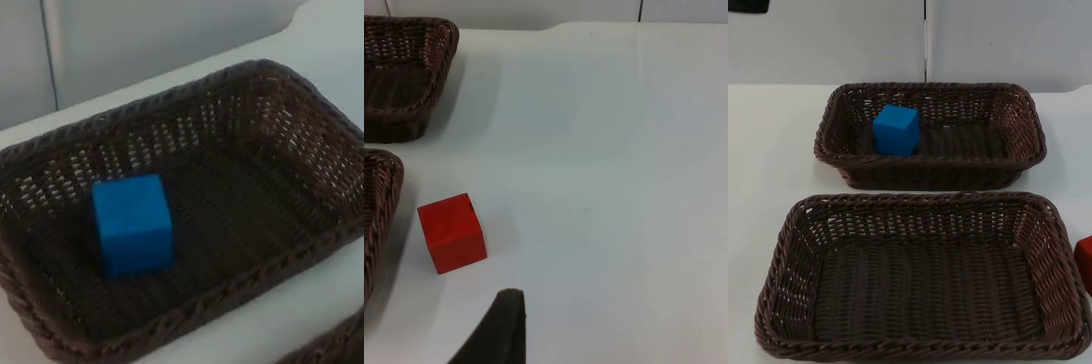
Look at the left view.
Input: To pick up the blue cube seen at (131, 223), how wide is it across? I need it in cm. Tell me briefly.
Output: Best guess: 5.0 cm.
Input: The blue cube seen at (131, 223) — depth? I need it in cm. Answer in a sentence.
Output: I'd say 47.1 cm.
